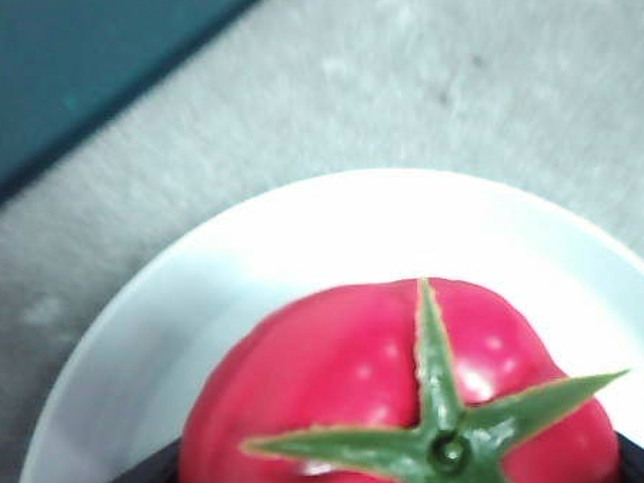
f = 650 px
to reach the white plate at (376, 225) the gripper should move how much each direction in its frame
Roughly is fine. Reply in plain English.
1 centimetre left, 2 centimetres up and 9 centimetres forward from the fingertips.
